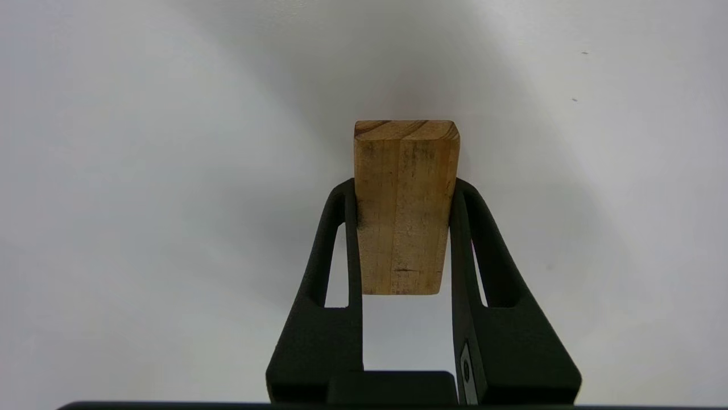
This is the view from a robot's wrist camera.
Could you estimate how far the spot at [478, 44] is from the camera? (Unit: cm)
13.5 cm.
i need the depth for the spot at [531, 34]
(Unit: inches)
5.3 in.
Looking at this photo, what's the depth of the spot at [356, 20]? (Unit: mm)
130 mm.
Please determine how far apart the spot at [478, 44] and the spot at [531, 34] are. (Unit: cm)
2.0 cm.
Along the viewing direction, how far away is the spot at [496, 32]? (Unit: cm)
13.4 cm.
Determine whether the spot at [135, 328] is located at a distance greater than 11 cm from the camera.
Yes.
